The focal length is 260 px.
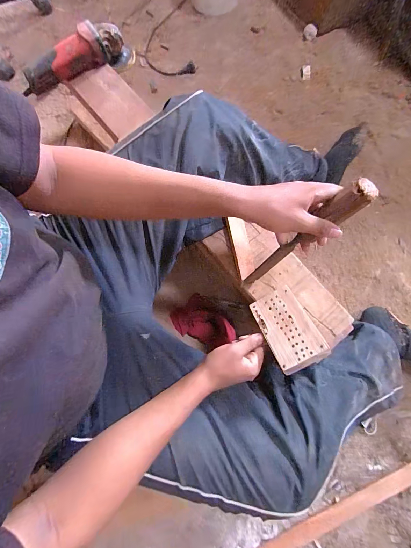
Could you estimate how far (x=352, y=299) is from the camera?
729mm

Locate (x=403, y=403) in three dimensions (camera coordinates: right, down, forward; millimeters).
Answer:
(504, 331, 673)

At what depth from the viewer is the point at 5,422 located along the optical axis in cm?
21.3

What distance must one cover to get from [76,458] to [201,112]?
54.1 centimetres

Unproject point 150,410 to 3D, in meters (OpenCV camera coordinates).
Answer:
(-0.079, 0.196, 0.380)

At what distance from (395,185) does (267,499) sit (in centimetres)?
86.9

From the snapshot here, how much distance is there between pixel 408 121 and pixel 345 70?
0.260 meters

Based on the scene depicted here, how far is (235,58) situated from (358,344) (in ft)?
3.083

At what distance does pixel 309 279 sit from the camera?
504mm

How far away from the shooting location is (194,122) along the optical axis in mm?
438

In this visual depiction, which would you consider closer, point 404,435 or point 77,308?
point 77,308

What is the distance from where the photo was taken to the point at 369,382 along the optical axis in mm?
563

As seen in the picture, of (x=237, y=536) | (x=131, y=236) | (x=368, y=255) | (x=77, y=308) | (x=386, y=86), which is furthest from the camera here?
(x=386, y=86)

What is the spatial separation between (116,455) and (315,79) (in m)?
1.113

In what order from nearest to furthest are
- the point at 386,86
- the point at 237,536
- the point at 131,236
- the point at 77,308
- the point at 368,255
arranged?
the point at 77,308
the point at 131,236
the point at 237,536
the point at 368,255
the point at 386,86

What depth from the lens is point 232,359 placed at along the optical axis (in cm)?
40.2

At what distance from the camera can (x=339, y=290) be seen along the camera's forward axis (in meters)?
0.733

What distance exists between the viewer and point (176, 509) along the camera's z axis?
59.7 cm

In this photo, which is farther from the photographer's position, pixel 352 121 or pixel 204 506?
pixel 352 121

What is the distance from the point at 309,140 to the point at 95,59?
64.2 cm

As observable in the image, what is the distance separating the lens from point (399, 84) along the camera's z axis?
842mm

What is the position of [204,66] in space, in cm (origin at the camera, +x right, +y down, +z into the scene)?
(-0.2, -69.6, 88.8)
